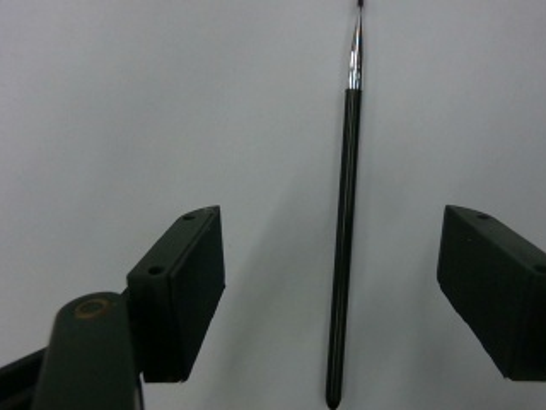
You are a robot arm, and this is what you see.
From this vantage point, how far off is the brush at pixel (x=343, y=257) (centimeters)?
13.7 centimeters
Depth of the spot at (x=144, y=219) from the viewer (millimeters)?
150 millimeters
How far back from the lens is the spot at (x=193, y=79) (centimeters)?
14.8 centimeters
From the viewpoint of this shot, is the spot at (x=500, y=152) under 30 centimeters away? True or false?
true
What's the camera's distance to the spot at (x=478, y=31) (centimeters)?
13.1 centimeters
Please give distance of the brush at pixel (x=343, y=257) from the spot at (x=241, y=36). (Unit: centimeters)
9.3 centimeters
